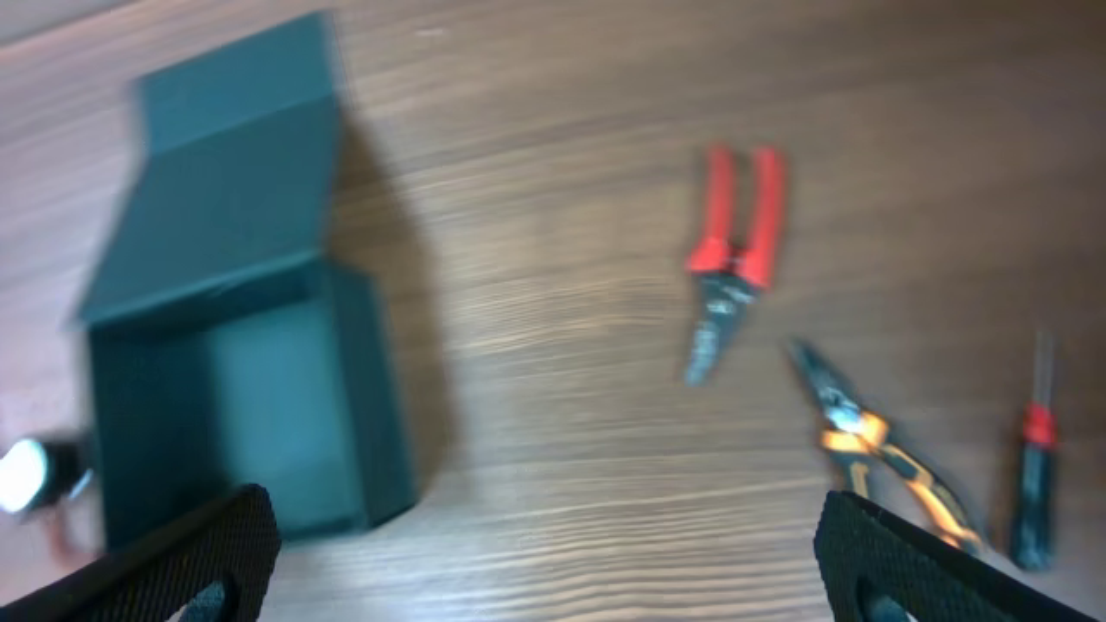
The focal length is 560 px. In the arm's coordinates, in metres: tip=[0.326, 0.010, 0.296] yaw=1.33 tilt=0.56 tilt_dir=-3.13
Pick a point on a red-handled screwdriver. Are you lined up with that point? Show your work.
Red-handled screwdriver: pixel (1030, 534)
Going straight down, the gripper lands at: (615, 408)
Gap right in the image ≈ 0.247 m
Gap up in the image ≈ -0.069 m
Image right, in the arm's axes = (cos(yaw), sin(yaw)) = (cos(1.33), sin(1.33)) = (0.238, 0.971)
Image up, in the arm's axes = (-sin(yaw), cos(yaw)) = (-0.971, 0.238)
Move = gap right · image right + gap up · image up = 0.247 · (0.238, 0.971) + (-0.069) · (-0.971, 0.238) = (0.126, 0.223) m
Goal = tip + move = (0.326, 0.010) + (0.126, 0.223) = (0.452, 0.233) m
Length of the move = √(0.126² + 0.223²) = 0.256 m
Lined up (within 0.02 m)? 0.256 ≥ 0.02, so no
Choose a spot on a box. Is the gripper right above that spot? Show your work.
Box: pixel (244, 387)
Going straight down, the gripper lands at: (615, 408)
Gap right in the image ≈ -0.298 m
Gap up in the image ≈ 0.009 m
Image right, in the arm's axes = (cos(yaw), sin(yaw)) = (cos(1.33), sin(1.33)) = (0.238, 0.971)
Image up, in the arm's axes = (-sin(yaw), cos(yaw)) = (-0.971, 0.238)
Move = gap right · image right + gap up · image up = -0.298 · (0.238, 0.971) + 0.009 · (-0.971, 0.238) = (-0.080, -0.287) m
Goal = tip + move = (0.326, 0.010) + (-0.080, -0.287) = (0.246, -0.277) m
Length of the move = √((-0.080)² + (-0.287)²) = 0.298 m
Lined up (within 0.02 m)? 0.298 ≥ 0.02, so no
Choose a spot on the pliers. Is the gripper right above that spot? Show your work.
Pliers: pixel (731, 268)
Going straight down, the gripper lands at: (615, 408)
Gap right in the image ≈ 0.080 m
Gap up in the image ≈ 0.096 m
Image right, in the arm's axes = (cos(yaw), sin(yaw)) = (cos(1.33), sin(1.33)) = (0.238, 0.971)
Image up, in the arm's axes = (-sin(yaw), cos(yaw)) = (-0.971, 0.238)
Move = gap right · image right + gap up · image up = 0.080 · (0.238, 0.971) + 0.096 · (-0.971, 0.238) = (-0.074, 0.101) m
Goal = tip + move = (0.326, 0.010) + (-0.074, 0.101) = (0.252, 0.111) m
Length of the move = √((-0.074)² + 0.101²) = 0.125 m
Lined up (within 0.02 m)? 0.125 ≥ 0.02, so no
